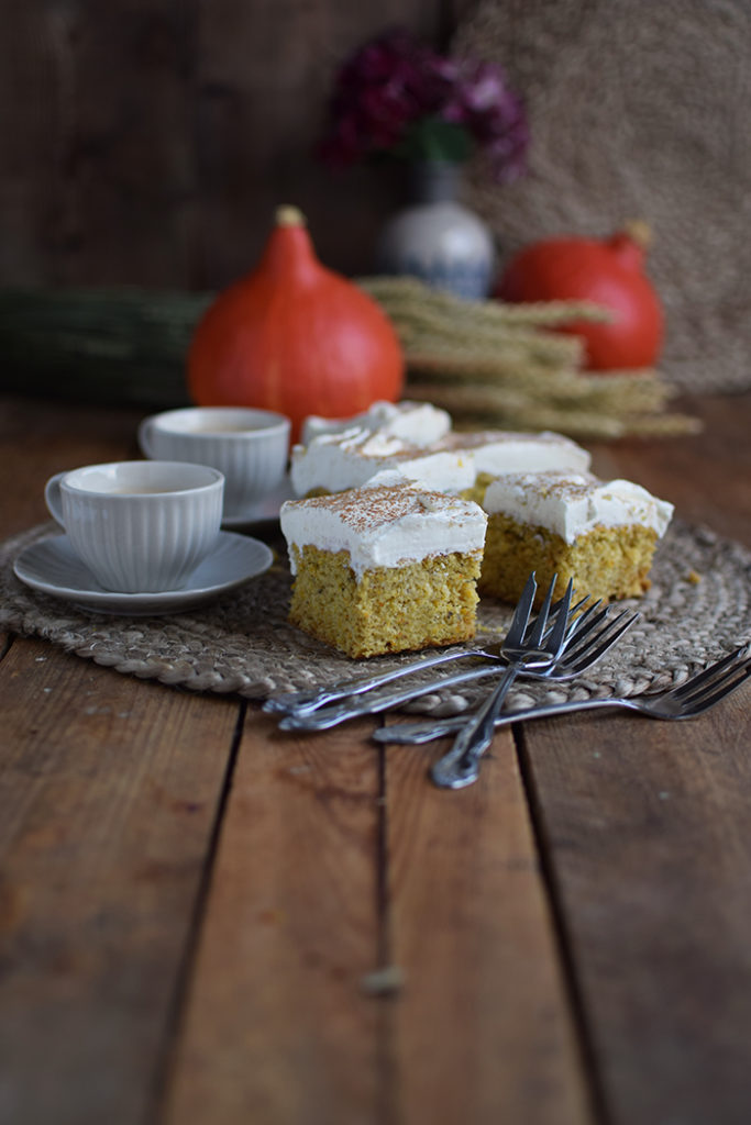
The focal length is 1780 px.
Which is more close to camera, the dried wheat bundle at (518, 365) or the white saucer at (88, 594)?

the white saucer

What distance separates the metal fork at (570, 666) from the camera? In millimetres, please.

736 millimetres

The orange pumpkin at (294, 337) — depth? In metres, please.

1.039 metres

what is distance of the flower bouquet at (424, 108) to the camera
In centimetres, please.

132.9 centimetres

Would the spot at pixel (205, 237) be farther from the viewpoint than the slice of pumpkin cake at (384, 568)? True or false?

true

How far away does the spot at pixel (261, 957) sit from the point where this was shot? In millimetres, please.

587 millimetres

